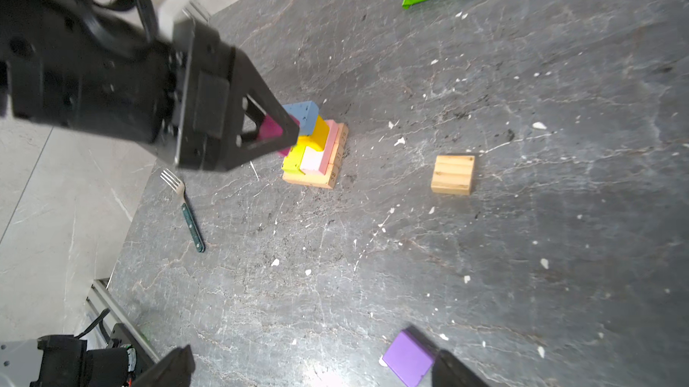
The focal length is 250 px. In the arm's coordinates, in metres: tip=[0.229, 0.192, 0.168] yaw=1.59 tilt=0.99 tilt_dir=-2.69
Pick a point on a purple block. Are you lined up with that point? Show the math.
Purple block: pixel (406, 357)
Going straight down, the gripper lands at: (405, 341)
Error right in the image ≈ -0.001 m
Error up in the image ≈ -0.011 m
Image right, in the arm's axes = (cos(yaw), sin(yaw)) = (cos(1.59), sin(1.59)) = (-0.019, 1.000)
Image up, in the arm's axes = (-sin(yaw), cos(yaw)) = (-1.000, -0.019)
Move = error right × image right + error up × image up = -0.001 × (-0.019, 1.000) + (-0.011) × (-1.000, -0.019) = (0.011, -0.001) m
Target = tip + move = (0.229, 0.192) + (0.011, -0.001) = (0.240, 0.191) m
Distance to move = √(0.011² + (-0.001)²) = 0.011 m
Lined up (within 0.02 m)? 0.011 < 0.02, so yes
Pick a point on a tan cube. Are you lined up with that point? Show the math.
Tan cube: pixel (451, 175)
Going straight down, the gripper lands at: (405, 341)
Error right in the image ≈ 0.058 m
Error up in the image ≈ 0.124 m
Image right, in the arm's axes = (cos(yaw), sin(yaw)) = (cos(1.59), sin(1.59)) = (-0.019, 1.000)
Image up, in the arm's axes = (-sin(yaw), cos(yaw)) = (-1.000, -0.019)
Move = error right × image right + error up × image up = 0.058 × (-0.019, 1.000) + 0.124 × (-1.000, -0.019) = (-0.125, 0.056) m
Target = tip + move = (0.229, 0.192) + (-0.125, 0.056) = (0.104, 0.248) m
Distance to move = √((-0.125)² + 0.056²) = 0.137 m
Lined up (within 0.02 m)? 0.137 ≥ 0.02, so no
